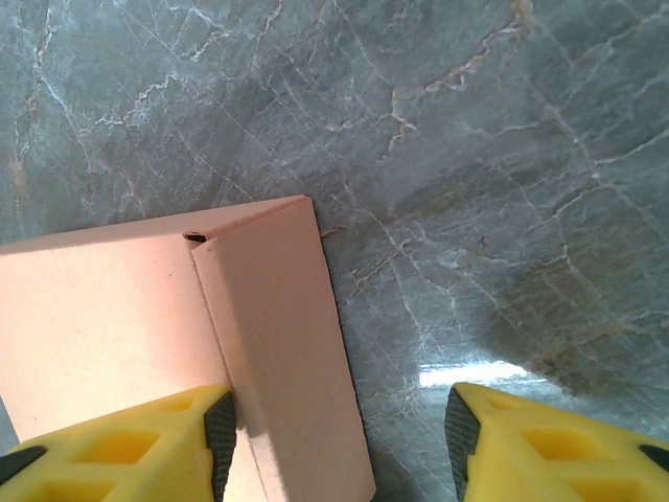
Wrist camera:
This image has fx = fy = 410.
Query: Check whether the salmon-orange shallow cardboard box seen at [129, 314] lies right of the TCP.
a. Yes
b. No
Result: b.
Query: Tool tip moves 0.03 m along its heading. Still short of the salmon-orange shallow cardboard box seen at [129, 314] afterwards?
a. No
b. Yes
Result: a.
